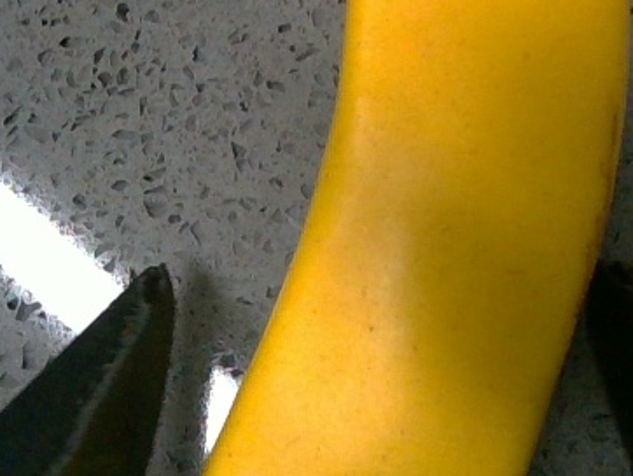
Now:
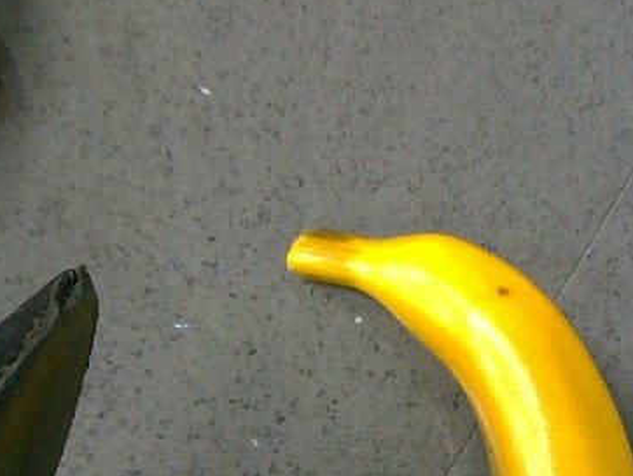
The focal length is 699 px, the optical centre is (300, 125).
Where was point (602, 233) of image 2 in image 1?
out of view
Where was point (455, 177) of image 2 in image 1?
out of view
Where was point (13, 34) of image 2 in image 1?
out of view
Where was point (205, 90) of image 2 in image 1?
out of view
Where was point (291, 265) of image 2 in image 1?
out of view
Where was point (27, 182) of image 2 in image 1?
out of view
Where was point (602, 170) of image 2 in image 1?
out of view
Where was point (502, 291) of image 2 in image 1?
out of view
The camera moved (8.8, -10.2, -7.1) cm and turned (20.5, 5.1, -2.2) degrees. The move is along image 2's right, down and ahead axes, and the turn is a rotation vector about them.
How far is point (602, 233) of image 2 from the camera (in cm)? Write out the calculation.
Match in image 1: out of view, so can't triangulate
Estimated depth ≈ 25.7 cm
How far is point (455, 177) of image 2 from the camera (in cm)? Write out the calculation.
Match in image 1: out of view, so can't triangulate
Estimated depth ≈ 26.7 cm
